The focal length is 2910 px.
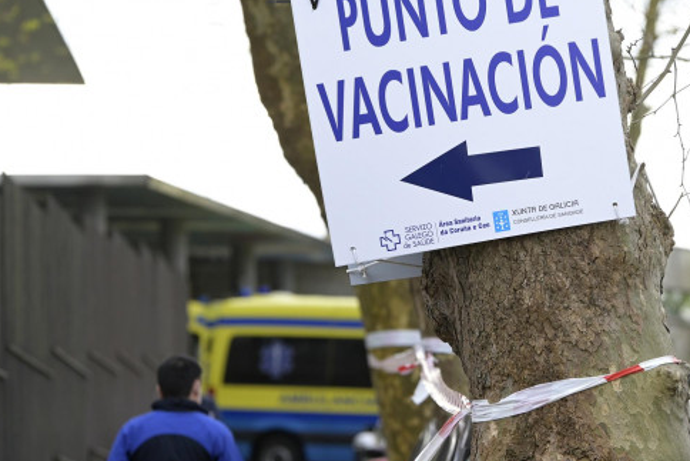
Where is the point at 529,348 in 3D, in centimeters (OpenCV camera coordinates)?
(44, 28, 686)

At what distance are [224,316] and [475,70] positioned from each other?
135 ft

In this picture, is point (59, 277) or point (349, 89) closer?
point (349, 89)

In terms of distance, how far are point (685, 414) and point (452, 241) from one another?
2.36 feet

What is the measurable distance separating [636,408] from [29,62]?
101ft

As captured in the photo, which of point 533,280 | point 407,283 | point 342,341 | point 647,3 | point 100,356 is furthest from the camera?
point 342,341

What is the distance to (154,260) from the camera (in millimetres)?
39528

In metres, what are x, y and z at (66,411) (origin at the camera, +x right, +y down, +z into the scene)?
(-2.30, 1.50, 24.07)

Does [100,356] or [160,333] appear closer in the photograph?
[100,356]

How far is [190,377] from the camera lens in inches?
501

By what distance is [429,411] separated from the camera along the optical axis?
57.8 feet

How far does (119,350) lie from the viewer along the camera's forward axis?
3192cm

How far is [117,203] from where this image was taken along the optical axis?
226ft

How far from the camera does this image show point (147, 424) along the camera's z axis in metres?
12.5

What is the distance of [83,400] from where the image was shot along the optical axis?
26.1 metres

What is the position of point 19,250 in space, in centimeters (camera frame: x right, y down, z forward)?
(-229, 14, 2045)

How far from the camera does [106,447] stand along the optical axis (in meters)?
29.5

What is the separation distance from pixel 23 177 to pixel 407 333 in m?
39.8

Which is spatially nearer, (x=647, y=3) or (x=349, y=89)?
(x=349, y=89)

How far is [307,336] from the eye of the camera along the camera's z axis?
47510 millimetres

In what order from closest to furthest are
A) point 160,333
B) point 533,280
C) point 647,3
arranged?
point 533,280 → point 647,3 → point 160,333

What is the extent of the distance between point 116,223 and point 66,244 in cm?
5355

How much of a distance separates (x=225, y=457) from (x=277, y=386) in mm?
34240
